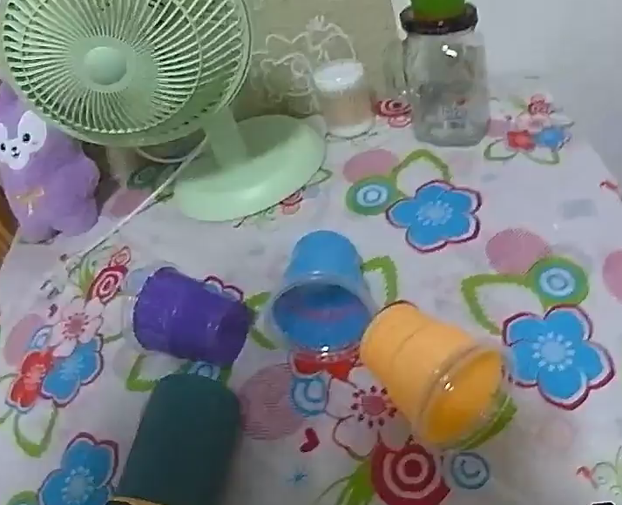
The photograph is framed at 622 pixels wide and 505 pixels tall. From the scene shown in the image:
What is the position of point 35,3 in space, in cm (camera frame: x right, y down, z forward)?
(-21.0, -19.9, 34.1)

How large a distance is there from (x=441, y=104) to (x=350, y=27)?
170mm

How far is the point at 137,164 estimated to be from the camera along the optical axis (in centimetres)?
69.6

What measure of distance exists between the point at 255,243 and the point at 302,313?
0.456ft

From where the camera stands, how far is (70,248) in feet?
1.998

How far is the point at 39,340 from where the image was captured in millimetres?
508

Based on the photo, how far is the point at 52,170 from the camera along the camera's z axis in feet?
1.895

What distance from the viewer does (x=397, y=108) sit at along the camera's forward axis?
24.43 inches

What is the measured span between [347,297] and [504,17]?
42.7 cm

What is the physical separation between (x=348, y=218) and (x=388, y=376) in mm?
213

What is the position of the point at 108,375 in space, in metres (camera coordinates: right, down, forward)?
(-0.181, 0.102, 0.443)

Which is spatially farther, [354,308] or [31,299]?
[31,299]

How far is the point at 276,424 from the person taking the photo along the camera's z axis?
14.27 inches

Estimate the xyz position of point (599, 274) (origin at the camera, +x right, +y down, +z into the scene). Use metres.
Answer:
(0.225, 0.010, 0.378)

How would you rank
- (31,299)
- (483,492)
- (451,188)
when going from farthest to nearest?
(31,299) > (451,188) > (483,492)

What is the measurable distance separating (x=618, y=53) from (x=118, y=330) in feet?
2.252

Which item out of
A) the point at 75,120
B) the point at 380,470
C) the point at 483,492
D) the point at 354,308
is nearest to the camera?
the point at 483,492

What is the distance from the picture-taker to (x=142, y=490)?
0.956 ft

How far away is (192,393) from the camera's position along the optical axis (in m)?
0.343

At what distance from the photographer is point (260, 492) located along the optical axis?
32.8 centimetres

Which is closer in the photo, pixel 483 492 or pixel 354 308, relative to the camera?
pixel 483 492

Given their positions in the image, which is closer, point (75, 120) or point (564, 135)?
point (75, 120)

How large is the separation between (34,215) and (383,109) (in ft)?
1.437
